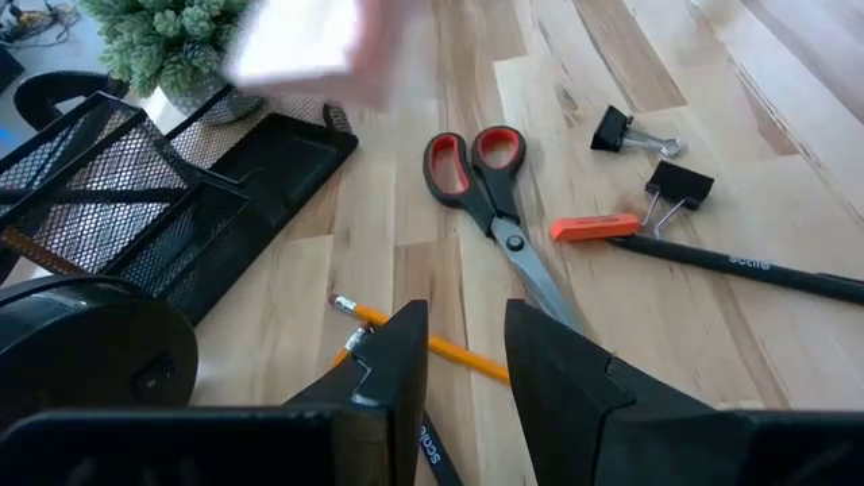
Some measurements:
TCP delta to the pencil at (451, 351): left: 2 mm, down: 79 mm, forward: 107 mm
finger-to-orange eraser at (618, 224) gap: 174 mm
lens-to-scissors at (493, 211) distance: 280 mm
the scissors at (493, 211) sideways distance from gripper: right: 27 mm
